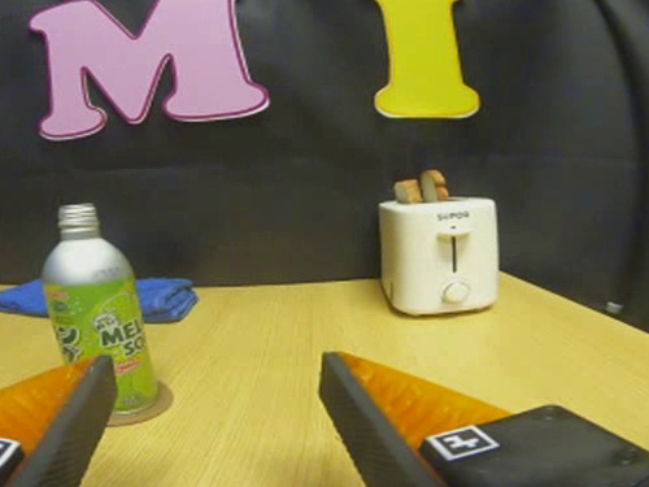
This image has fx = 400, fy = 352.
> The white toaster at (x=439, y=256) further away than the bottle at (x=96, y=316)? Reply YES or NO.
YES
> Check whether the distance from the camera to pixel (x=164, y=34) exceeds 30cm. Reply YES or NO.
YES
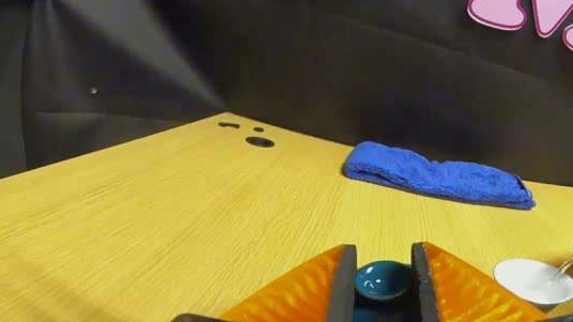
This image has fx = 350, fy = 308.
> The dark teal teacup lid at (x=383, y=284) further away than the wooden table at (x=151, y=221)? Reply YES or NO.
NO
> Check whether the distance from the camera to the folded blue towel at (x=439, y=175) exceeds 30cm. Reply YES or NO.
YES
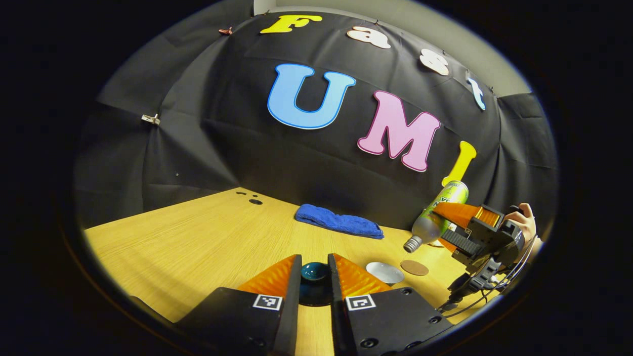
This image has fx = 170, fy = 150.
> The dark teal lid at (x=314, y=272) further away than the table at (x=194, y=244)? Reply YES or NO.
NO
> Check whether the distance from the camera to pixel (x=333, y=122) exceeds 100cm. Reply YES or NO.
NO
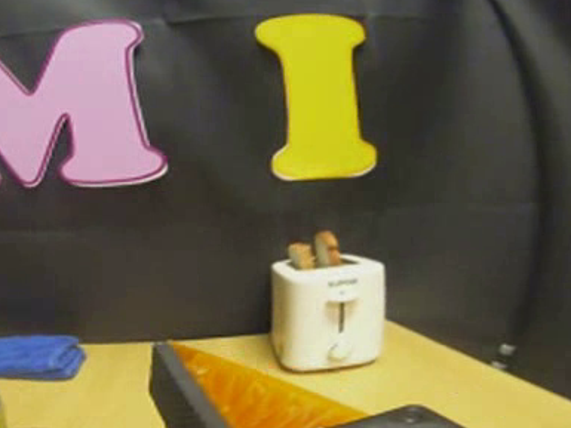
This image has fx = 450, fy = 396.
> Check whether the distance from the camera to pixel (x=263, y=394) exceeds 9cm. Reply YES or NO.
YES
